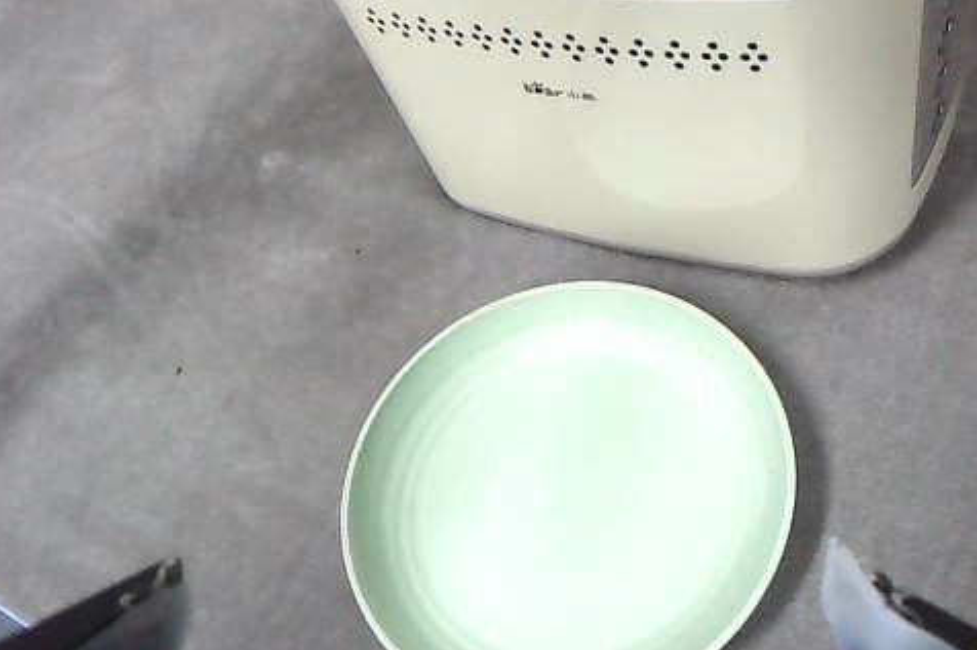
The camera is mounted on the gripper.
Suppose the picture were reflected as in a mirror. Where would the toaster sit relative to the gripper, right or left? Format: JSON
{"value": "left"}

If someone blew on the toaster from the side facing the middle of the photo, which way would it drift in the image, left or right? Format: JSON
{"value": "right"}

